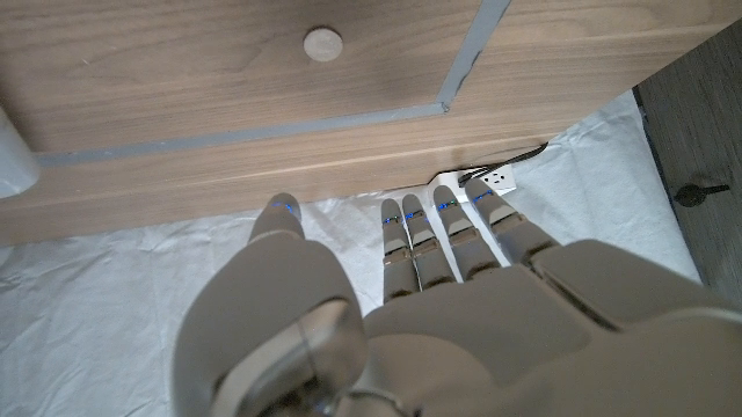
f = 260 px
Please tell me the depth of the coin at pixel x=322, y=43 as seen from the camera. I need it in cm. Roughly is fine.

16 cm from the camera.

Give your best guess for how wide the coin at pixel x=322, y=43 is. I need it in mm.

Maybe 23 mm.

